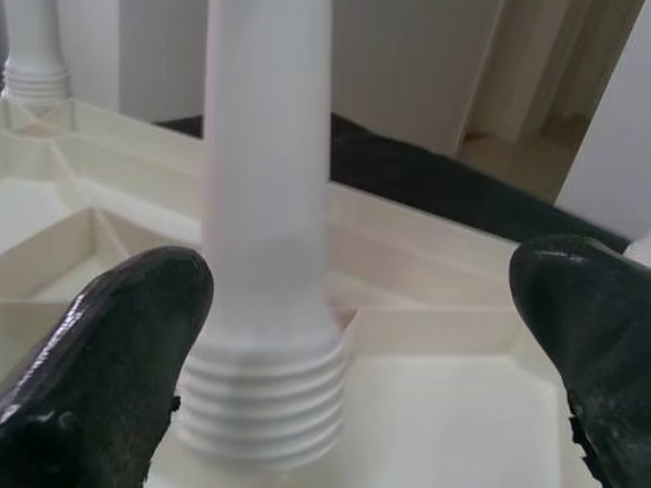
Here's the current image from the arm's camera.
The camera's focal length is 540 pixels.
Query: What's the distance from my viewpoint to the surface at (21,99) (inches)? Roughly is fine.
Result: I'd say 15 inches.
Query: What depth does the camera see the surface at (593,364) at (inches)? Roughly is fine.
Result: Depth: 3 inches.
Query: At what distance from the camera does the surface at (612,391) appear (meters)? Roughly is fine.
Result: Maybe 0.07 meters.
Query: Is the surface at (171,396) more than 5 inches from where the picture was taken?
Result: no
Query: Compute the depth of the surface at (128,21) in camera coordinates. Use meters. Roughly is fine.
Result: That's 0.82 meters.
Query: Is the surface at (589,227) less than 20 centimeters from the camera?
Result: no
